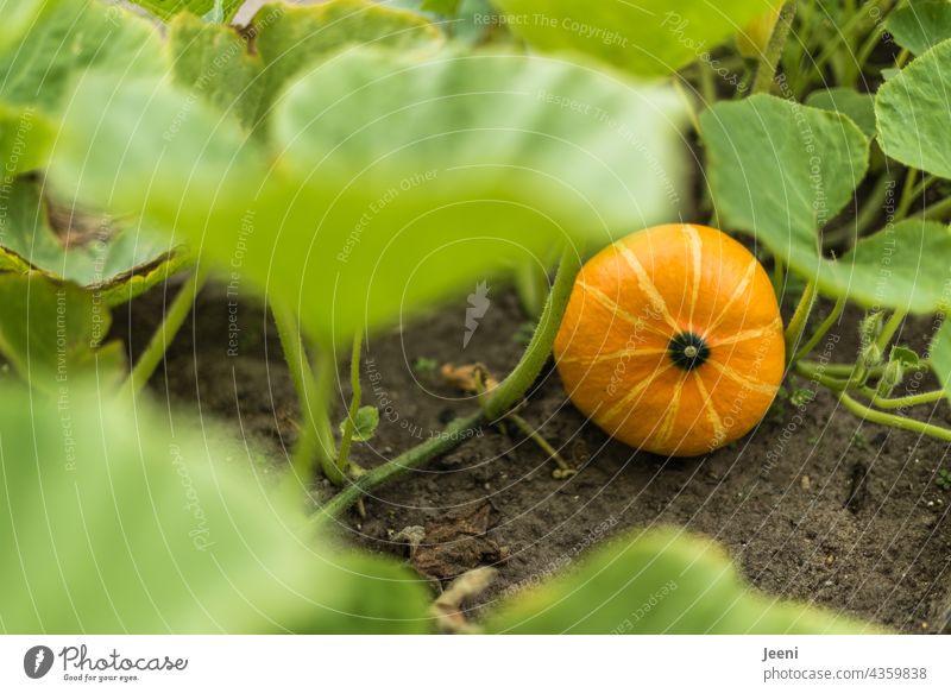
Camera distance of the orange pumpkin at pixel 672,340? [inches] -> 36.6
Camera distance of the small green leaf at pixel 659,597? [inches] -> 30.0
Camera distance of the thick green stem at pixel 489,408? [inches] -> 39.1
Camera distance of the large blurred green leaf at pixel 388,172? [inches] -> 25.1
